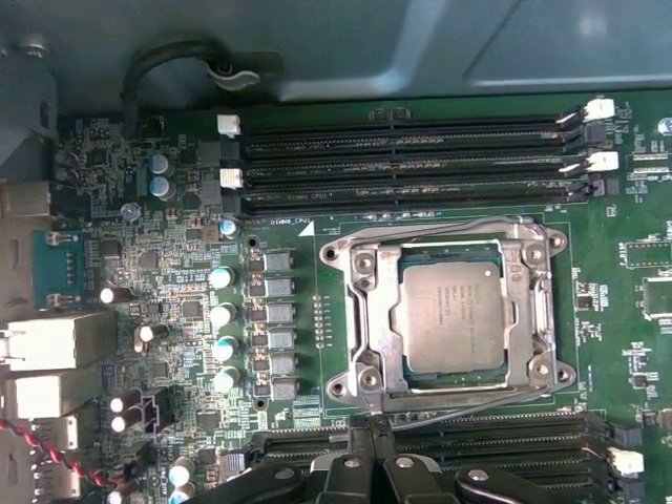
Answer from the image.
Q1. Tell me how far into the scene the cpu cover at 389,348 sits, measured from the camera. [inches] Tell me briefly.
A1. Estimated at 6.5 inches.

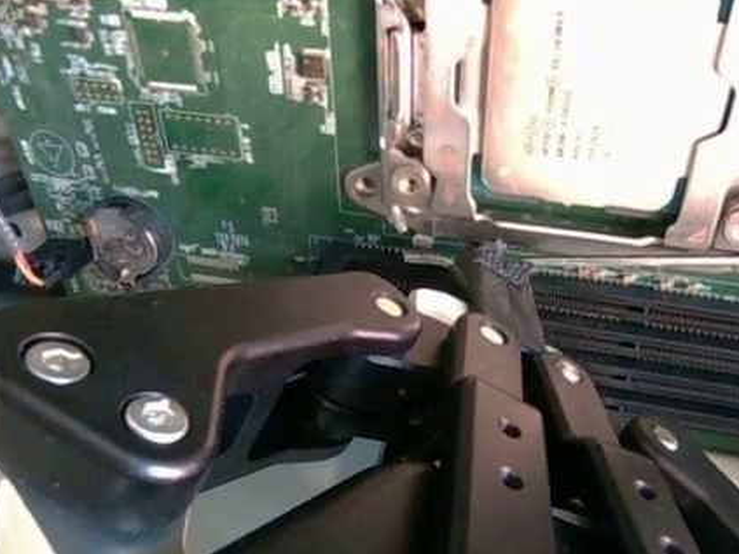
Q2. Tell me how far into the scene pixel 381,189 sits, measured from the camera. [inches] Tell me briefly.
A2. Estimated at 6.3 inches.

